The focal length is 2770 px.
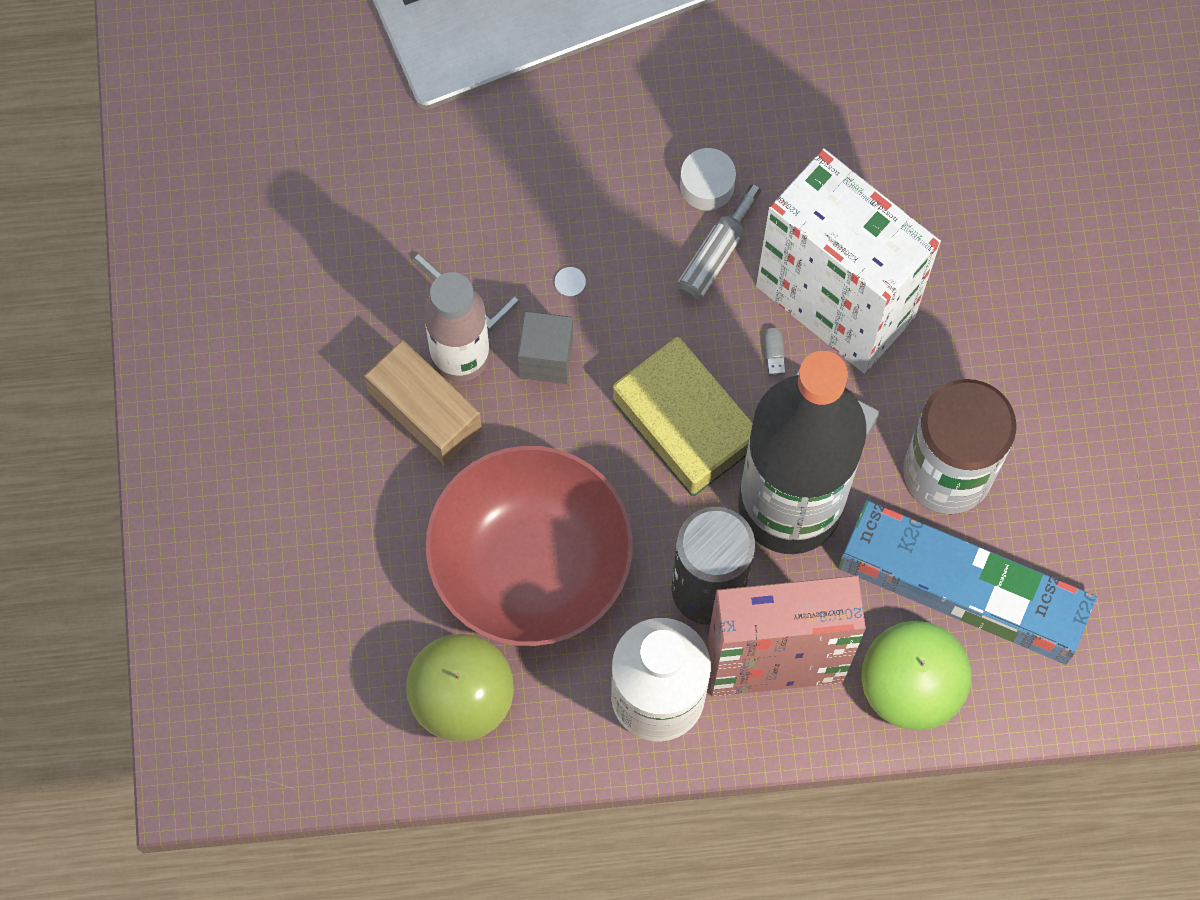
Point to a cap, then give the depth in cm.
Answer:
(707, 179), 207.0 cm

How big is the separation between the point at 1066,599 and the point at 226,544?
0.605 metres

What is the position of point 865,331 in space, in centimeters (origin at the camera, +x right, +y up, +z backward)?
(18.9, 8.5, -197.7)

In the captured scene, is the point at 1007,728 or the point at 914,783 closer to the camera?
the point at 1007,728

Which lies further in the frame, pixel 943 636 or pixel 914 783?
pixel 914 783

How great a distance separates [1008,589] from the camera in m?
1.963

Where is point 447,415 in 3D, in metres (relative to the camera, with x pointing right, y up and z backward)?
(-0.110, 0.025, -1.997)

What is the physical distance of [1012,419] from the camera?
1.914 m

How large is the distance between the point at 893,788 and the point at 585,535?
68.6cm

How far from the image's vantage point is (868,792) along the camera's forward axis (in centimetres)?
257.6

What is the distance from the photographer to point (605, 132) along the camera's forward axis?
2.107m

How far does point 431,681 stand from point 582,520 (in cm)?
17.6

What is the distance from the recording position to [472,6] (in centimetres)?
212.3

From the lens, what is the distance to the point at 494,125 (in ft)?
6.916

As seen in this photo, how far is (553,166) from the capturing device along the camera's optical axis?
209.8 cm

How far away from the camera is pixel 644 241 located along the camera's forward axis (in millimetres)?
2081

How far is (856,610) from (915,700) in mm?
125

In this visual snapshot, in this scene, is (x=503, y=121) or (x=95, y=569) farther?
(x=95, y=569)
